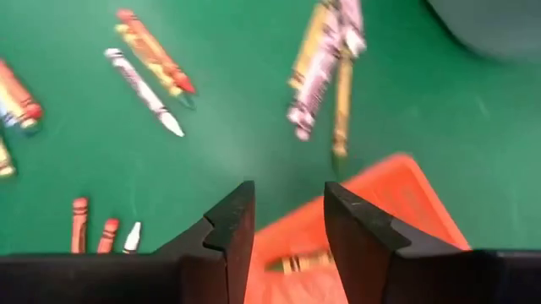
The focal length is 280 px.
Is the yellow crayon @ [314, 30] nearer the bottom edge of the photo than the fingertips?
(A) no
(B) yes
(A) no
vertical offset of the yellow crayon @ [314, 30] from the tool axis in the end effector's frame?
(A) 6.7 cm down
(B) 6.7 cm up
(B) 6.7 cm up
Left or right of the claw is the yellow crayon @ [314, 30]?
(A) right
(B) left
(A) right
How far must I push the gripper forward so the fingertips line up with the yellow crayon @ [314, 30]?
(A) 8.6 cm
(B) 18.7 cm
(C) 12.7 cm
(C) 12.7 cm
